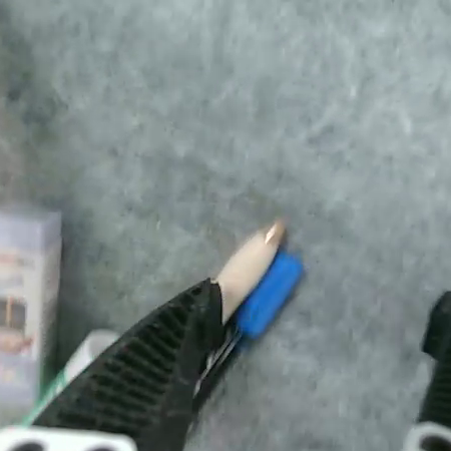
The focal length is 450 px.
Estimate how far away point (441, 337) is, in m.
0.11
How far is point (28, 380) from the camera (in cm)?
13.5
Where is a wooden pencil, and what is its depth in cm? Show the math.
Location: (252, 259)
Endpoints: (231, 255), (261, 277)
Size in pixels = √((261 − 231)² + (277 − 255)²) = 37 px
Real size ≈ 1.1 cm
Depth = focal length × real size / size in pixels = 450 × 1.1 / 37 = 13.4 cm
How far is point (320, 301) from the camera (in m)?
0.14
